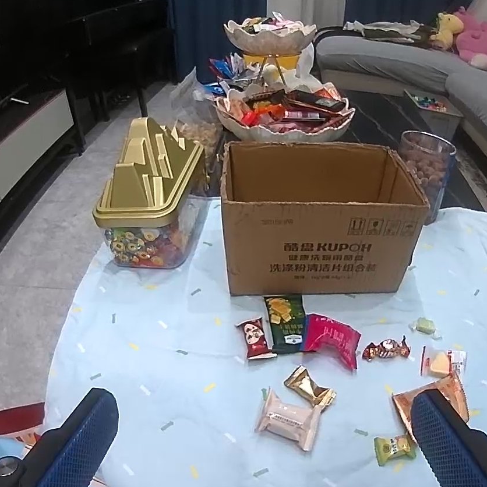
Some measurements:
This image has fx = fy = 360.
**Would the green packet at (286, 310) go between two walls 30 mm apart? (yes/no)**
No.

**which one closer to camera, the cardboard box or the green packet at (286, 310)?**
Looking at the cardboard box and the green packet at (286, 310), the camera sits closer to the cardboard box.

